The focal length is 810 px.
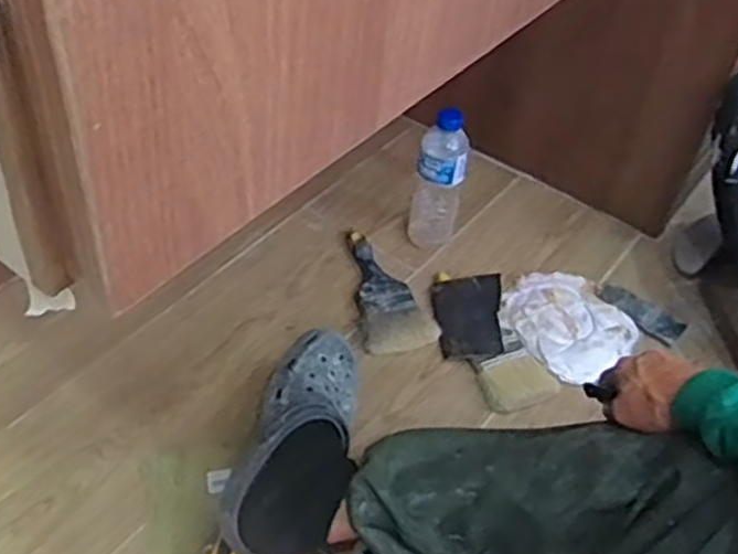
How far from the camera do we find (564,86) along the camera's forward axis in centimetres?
118.2

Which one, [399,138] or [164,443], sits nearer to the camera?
[164,443]

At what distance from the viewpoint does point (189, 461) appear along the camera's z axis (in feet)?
2.913

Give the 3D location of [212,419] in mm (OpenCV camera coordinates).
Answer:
(-184, 168, 938)

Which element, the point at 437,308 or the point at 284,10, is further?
the point at 437,308

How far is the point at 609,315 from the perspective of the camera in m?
1.101

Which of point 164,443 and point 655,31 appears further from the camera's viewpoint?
point 655,31

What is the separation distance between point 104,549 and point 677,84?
0.910 metres

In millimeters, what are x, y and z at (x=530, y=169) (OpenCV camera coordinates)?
(257, -172, 1304)

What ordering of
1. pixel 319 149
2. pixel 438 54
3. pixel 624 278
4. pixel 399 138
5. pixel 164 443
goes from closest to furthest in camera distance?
pixel 319 149 → pixel 438 54 → pixel 164 443 → pixel 624 278 → pixel 399 138

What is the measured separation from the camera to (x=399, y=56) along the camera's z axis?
326 mm

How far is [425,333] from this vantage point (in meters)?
1.034

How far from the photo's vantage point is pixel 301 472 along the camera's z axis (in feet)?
2.613

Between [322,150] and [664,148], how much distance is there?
972 millimetres

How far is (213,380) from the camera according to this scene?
977mm

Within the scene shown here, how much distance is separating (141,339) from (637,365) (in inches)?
23.86

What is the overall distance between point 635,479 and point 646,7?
0.635m

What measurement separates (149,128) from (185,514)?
0.694 metres

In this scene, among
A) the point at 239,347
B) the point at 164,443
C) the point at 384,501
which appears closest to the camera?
the point at 384,501

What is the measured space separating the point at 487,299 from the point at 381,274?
0.147 metres

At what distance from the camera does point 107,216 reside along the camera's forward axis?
0.752 ft

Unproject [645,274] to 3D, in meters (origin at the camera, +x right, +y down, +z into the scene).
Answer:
(0.402, -0.004, 1.194)

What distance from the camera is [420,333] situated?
40.70 inches
